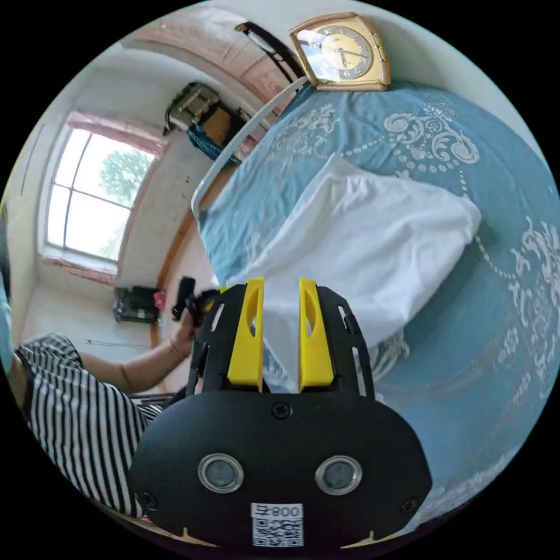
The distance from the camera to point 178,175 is 226.7cm.
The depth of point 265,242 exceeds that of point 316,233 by 10.9cm.
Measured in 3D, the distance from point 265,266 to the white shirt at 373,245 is 26.8cm.
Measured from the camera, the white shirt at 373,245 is 28.7cm away.
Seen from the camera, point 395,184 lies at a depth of 26.6cm.
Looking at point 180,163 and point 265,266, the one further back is point 180,163.
